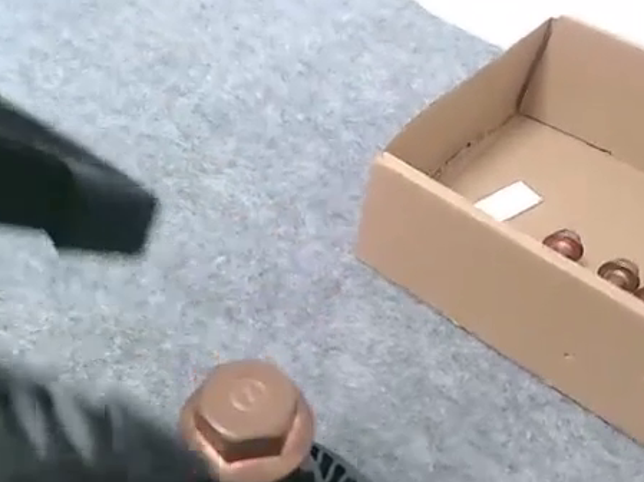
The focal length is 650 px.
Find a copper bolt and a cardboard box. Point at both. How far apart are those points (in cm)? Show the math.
Copper bolt: at (573, 243), depth ≈ 34.0 cm
Cardboard box: at (611, 128), depth ≈ 40.1 cm
Offset in the image plane ≈ 9.5 cm
Depth offset = 40.1 − 34.0 = 6.1 cm
Distance = √(offset in the image plane² + depth offset²) = √(9.5² + 6.1²) = 11.3 cm
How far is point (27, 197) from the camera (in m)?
0.104
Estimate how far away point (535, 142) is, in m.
0.412
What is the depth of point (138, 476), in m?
0.098
